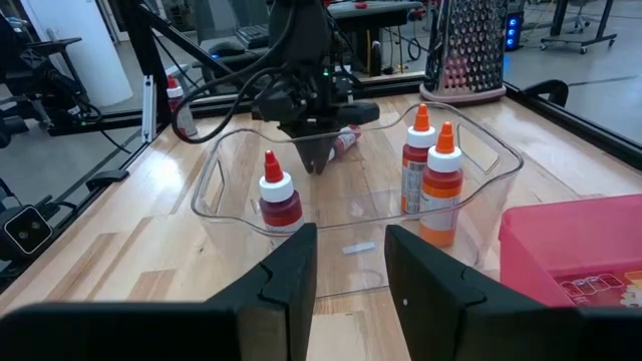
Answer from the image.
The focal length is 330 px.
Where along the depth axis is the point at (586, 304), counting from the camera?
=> 0.237 meters.
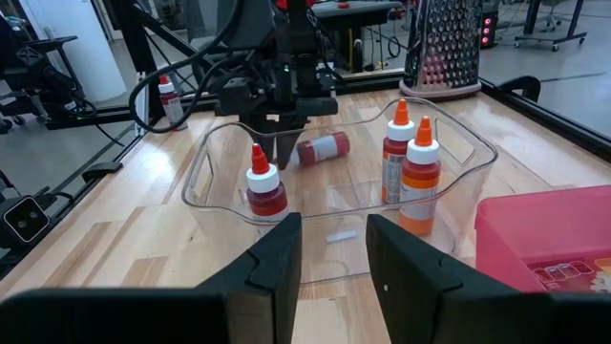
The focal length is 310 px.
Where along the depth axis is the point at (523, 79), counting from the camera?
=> 0.585 meters.
